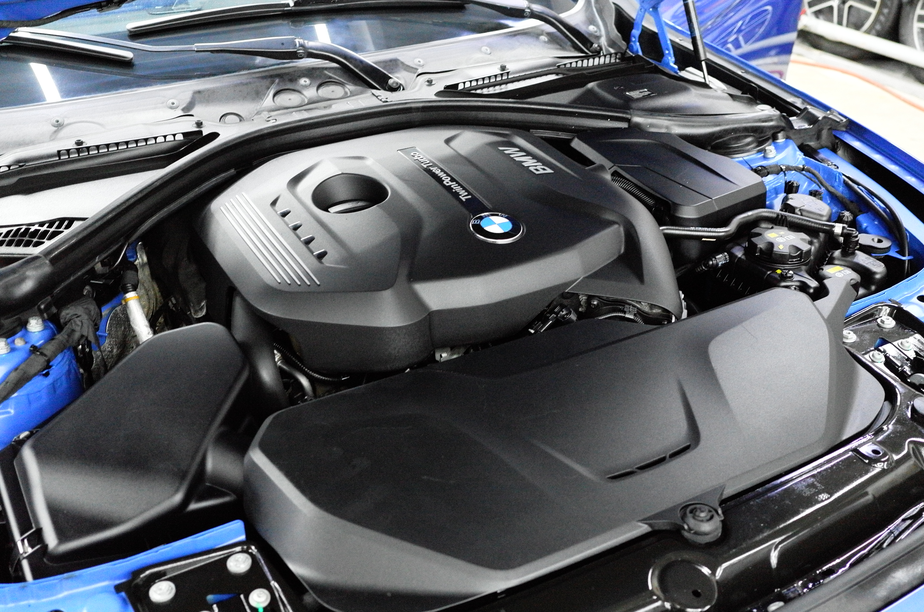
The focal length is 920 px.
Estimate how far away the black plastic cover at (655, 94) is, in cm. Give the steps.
Endpoints: (587, 86), (755, 105)
Actual span ≈ 28.9 cm
Span in the image = √((755 - 587)² + (105 - 86)²) = 169 px
Depth = focal length · actual span / span in the image = 920 · 28.9 / 169 = 157.3 cm
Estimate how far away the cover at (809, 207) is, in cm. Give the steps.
Endpoints: (782, 199), (831, 211)
Actual span ≈ 8.1 cm
Span in the image = √((831 - 782)² + (211 - 199)²) = 50 px
Depth = focal length · actual span / span in the image = 920 · 8.1 / 50 = 149.0 cm
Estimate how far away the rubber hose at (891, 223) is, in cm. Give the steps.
Endpoints: (846, 175), (908, 276)
Actual span ≈ 18.3 cm
Span in the image = √((908 - 846)² + (276 - 175)²) = 119 px
Depth = focal length · actual span / span in the image = 920 · 18.3 / 119 = 141.5 cm
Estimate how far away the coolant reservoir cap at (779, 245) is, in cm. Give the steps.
Endpoints: (748, 239), (811, 252)
Actual span ≈ 9.4 cm
Span in the image = √((811 - 748)² + (252 - 239)²) = 64 px
Depth = focal length · actual span / span in the image = 920 · 9.4 / 64 = 135.1 cm
